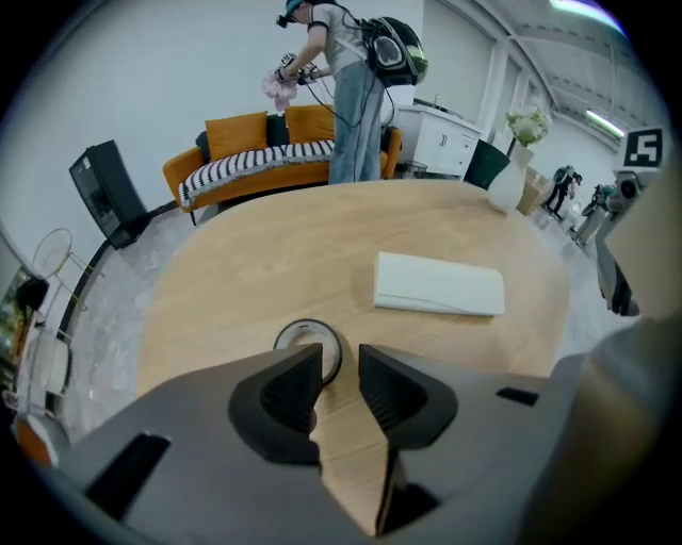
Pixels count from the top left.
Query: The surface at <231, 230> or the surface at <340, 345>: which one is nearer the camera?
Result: The surface at <340, 345> is closer.
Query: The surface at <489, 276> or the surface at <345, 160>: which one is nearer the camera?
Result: The surface at <489, 276> is closer.
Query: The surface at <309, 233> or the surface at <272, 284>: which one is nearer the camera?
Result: The surface at <272, 284> is closer.
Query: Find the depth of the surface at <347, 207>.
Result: Somewhere near 275 mm.
